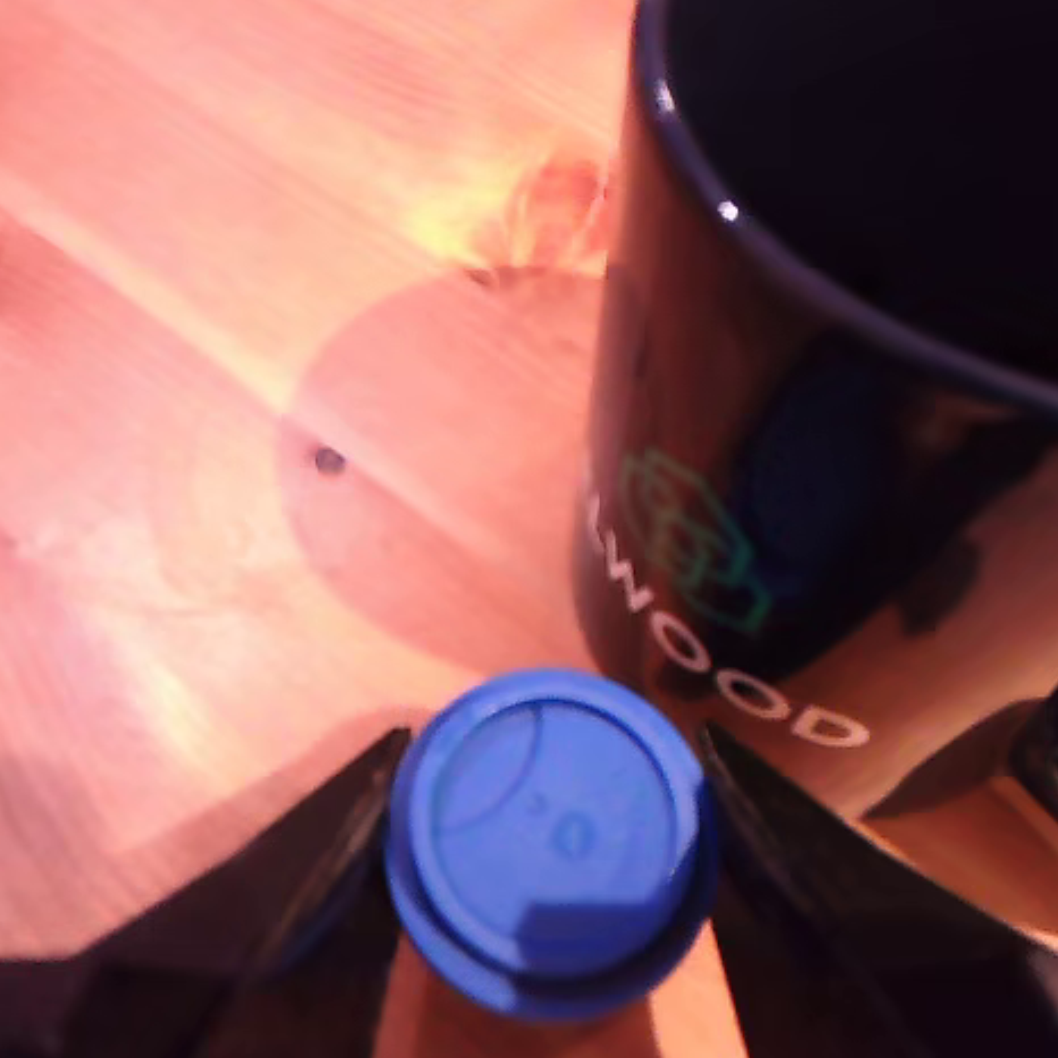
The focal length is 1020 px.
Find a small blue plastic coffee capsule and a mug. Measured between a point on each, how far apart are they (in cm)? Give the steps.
Small blue plastic coffee capsule: at (552, 838), depth: about 10.4 cm
Mug: at (900, 523), depth: about 8.6 cm
Difference in the image plane: about 4.3 cm
Depth difference = 10.4 - 8.6 = 1.8 cm
Distance = sqrt(difference in the image plane^2 + depth difference^2) = sqrt(4.3^2 + 1.8^2) = 4.7 cm
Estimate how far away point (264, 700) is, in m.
0.16
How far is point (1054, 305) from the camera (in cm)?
14.6
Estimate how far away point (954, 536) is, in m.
0.08
